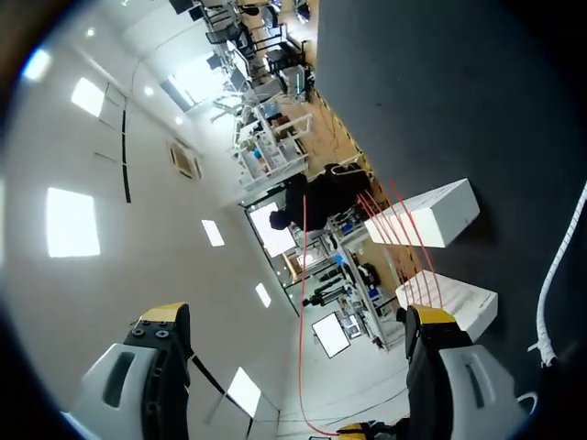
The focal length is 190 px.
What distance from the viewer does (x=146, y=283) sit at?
4.757 ft

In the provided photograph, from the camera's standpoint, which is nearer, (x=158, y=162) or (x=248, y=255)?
(x=158, y=162)

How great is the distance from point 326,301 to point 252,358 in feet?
6.795

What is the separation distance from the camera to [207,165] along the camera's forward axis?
480.7 centimetres

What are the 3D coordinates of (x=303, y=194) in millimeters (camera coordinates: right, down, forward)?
(40, -249, 1608)

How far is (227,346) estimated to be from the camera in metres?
2.191

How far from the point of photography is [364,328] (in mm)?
2224

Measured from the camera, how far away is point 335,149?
107.53 inches

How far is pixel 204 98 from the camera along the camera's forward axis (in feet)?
15.069

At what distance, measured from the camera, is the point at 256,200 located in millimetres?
6311

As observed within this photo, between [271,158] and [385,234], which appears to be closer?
[385,234]

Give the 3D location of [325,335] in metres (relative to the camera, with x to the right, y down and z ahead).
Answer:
(0.358, 1.489, 2.260)

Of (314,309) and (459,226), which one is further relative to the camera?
(314,309)

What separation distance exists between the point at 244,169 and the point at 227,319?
140.73 inches

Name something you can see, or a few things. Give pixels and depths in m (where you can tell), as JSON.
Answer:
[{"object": "loose red tape strand", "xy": [302, 307]}, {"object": "blocks", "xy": [426, 215], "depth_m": 0.223}]

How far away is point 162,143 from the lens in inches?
112.44

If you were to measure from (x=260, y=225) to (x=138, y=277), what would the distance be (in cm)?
154.1

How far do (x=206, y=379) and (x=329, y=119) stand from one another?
3.505 m
